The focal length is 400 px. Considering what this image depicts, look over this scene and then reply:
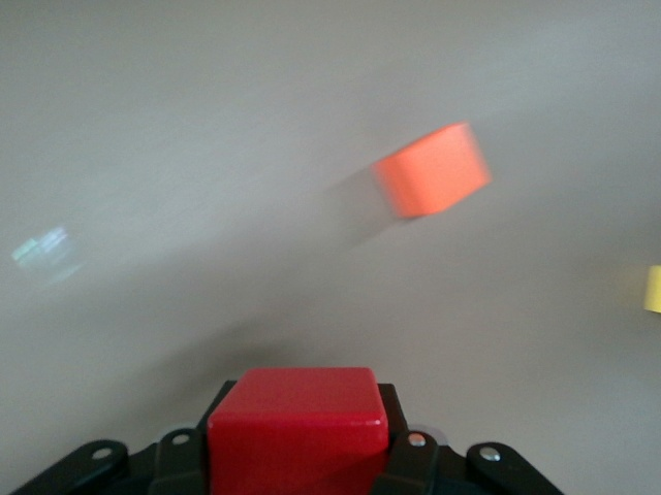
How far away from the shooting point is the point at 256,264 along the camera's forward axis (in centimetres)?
29.0

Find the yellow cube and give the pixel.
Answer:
(653, 288)

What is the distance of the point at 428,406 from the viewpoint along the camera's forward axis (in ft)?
1.110

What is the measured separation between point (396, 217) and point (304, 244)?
7.9cm

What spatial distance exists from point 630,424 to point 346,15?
0.483 m

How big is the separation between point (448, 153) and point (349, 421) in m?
0.229

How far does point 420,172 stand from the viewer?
28.2 centimetres

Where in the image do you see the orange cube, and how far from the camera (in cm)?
(431, 168), 28.4 cm

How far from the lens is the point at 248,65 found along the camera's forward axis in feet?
0.934

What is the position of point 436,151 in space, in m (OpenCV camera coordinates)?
(0.073, -0.072, 0.285)

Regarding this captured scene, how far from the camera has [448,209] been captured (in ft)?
1.115

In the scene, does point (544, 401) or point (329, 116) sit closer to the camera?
point (329, 116)

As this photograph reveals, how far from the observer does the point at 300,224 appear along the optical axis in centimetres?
29.9

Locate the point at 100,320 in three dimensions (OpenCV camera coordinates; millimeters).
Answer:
(-152, 45, 260)

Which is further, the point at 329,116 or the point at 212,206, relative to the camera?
the point at 329,116

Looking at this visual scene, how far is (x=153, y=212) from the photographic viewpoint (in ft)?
0.879

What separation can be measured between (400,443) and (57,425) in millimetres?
247

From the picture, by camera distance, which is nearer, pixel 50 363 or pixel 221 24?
pixel 50 363

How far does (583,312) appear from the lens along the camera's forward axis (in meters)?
0.390

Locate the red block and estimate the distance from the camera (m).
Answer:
(296, 424), 0.108 m
